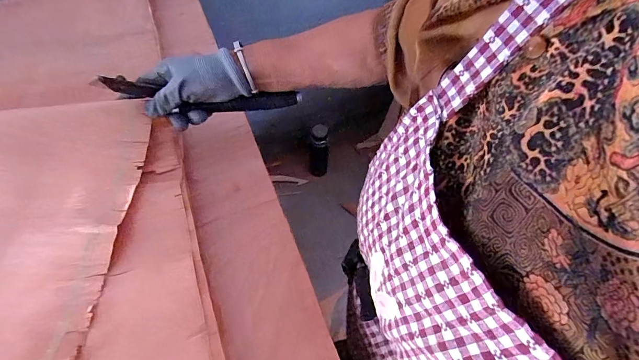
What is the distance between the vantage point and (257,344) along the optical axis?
0.34 metres

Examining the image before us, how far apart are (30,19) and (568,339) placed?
0.90 metres

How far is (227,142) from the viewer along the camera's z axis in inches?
19.77

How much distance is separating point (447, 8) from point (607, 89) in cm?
12.3

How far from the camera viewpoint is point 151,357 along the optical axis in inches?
11.23

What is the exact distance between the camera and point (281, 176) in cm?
156.8

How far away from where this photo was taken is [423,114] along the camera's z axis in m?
0.23

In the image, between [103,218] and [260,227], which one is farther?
[260,227]

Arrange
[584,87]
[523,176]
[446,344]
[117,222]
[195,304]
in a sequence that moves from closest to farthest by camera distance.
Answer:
[584,87] → [523,176] → [446,344] → [195,304] → [117,222]

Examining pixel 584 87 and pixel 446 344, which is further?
pixel 446 344

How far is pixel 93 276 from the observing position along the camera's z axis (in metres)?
0.32

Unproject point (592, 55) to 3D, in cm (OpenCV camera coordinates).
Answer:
(11.2, -5.1, 14.0)

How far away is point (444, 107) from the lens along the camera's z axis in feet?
0.71

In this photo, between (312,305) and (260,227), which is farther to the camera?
(260,227)

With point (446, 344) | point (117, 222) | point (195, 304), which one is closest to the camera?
point (446, 344)

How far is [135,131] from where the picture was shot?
41.2cm

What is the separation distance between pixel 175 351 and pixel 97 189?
0.20 meters

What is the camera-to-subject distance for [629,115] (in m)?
0.12

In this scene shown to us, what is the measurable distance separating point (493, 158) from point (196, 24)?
0.77 metres

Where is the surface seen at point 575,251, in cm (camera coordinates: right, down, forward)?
(10.9, 3.1, 14.5)

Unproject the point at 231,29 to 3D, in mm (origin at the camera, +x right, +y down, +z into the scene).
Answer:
(-306, -522, 1185)

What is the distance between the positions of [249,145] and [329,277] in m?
0.91

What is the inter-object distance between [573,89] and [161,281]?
13.41 inches
